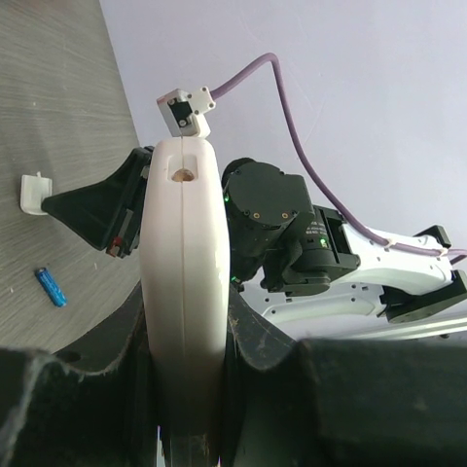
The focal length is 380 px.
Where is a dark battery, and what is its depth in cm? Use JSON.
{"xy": [44, 277], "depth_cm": 34.5}
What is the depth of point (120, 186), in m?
0.338
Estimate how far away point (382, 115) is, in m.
0.736
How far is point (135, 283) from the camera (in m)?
0.581
